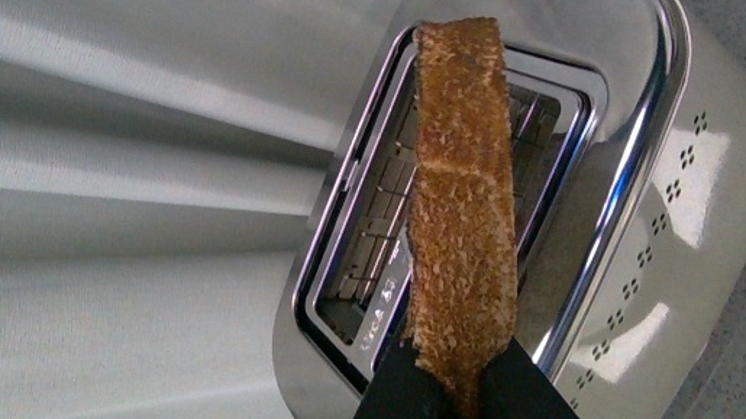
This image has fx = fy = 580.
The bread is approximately 15 mm in width.
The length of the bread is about 60 mm.
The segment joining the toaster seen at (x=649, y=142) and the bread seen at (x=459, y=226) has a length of 139 mm.
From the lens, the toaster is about 194 mm away.
